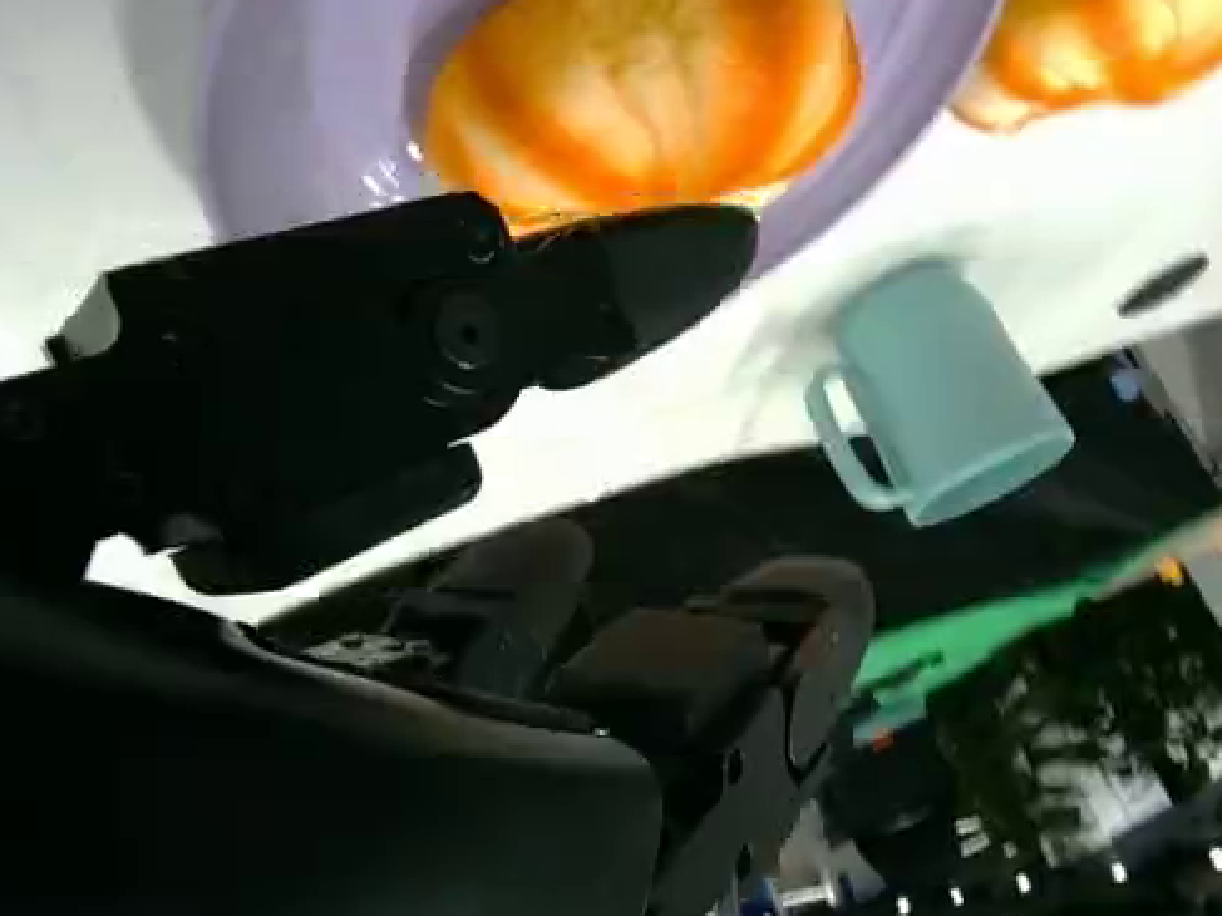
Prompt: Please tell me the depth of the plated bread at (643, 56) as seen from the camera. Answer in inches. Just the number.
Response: 7.6

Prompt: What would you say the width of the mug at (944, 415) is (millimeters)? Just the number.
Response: 93

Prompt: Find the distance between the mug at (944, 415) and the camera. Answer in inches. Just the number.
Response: 15.7

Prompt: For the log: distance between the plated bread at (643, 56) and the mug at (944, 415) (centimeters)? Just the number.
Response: 24.1

